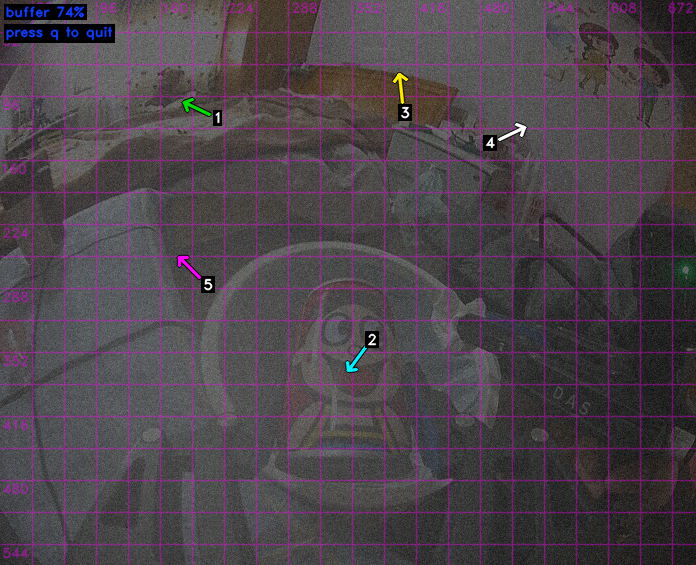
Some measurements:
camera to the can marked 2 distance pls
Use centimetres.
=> About 9.0 cm.
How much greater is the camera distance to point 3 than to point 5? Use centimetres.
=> About 52.2 cm.
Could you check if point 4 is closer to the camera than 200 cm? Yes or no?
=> Yes.
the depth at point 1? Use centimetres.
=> About 154.0 cm.
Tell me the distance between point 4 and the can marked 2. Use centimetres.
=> About 130.5 cm.
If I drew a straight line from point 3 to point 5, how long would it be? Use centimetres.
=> About 139.2 cm.
